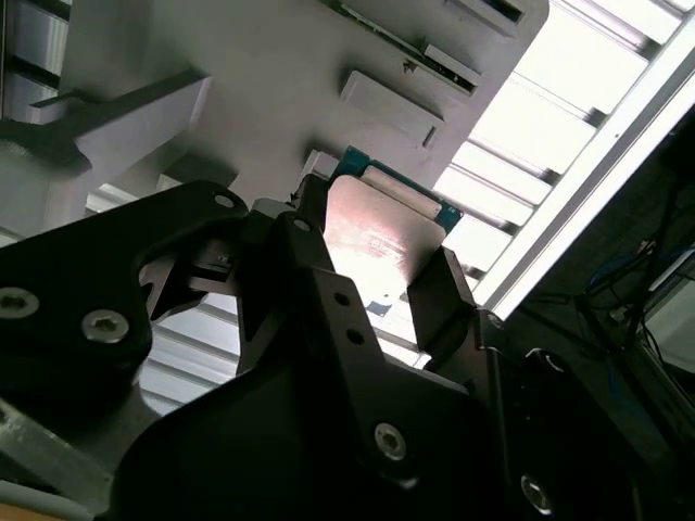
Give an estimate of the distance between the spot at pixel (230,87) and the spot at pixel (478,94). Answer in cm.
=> 13.6 cm
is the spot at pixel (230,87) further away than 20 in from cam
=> No
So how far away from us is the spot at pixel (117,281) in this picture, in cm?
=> 7.2 cm
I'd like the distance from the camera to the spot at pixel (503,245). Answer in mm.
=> 289 mm
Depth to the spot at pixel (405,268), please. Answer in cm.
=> 15.1 cm
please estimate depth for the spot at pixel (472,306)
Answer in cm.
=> 12.6 cm
